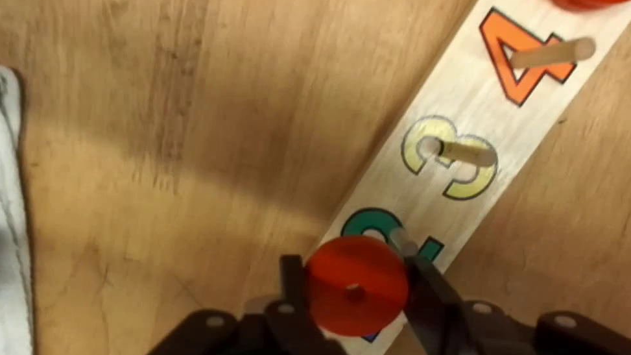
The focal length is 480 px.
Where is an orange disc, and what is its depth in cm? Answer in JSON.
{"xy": [358, 284], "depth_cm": 16.1}
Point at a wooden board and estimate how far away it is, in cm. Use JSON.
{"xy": [485, 106], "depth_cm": 19.2}
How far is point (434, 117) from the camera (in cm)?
19.4
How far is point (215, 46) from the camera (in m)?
0.200
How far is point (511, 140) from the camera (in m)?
0.193
